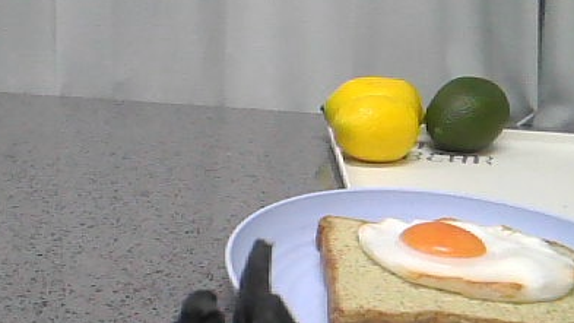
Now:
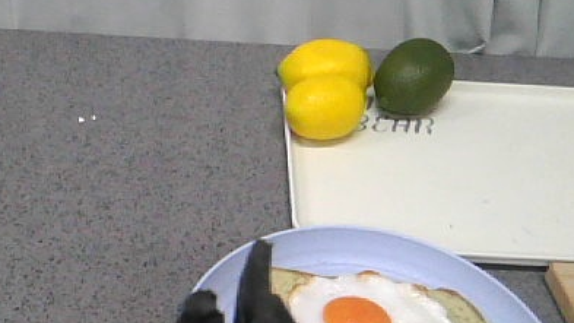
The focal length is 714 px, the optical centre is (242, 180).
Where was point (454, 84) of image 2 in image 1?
[510, 131]
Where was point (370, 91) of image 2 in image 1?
[422, 128]
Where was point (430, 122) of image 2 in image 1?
[488, 158]
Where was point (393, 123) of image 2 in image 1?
[449, 157]
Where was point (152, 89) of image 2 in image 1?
[193, 132]
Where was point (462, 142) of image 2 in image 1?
[527, 169]
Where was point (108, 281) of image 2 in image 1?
[145, 242]
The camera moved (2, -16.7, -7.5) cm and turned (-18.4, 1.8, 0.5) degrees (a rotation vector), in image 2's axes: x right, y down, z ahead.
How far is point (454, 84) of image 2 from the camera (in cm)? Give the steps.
In image 1: (510, 131)
Lens distortion: small
Corrected for the turn = (510, 131) rotated by (18.4, -1.8, -0.5) degrees = (503, -114)
Shift in y = -114 - 84 = -198 px
Pixels from centre = -114 - 180 = -294 px
Depth = (focal length · move down - pixels from centre · move ahead) / shift = (714 · (-16.7) - (-294) · (-7.5)) / (-198) = (-11923.8 - 2205) / (-198) = -14128.8 / (-198) = 71.4 cm
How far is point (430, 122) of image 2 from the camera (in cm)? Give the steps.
In image 1: (488, 158)
Lens distortion: small
Corrected for the turn = (488, 158) rotated by (18.4, -1.8, -0.5) degrees = (477, -83)
Shift in y = -83 - 122 = -205 px
Pixels from centre = -83 - 180 = -263 px
Depth = (focal length · move down - pixels from centre · move ahead) / shift = (714 · (-16.7) - (-263) · (-7.5)) / (-205) = (-11923.8 - 1972.5) / (-205) = -13896.3 / (-205) = 67.8 cm
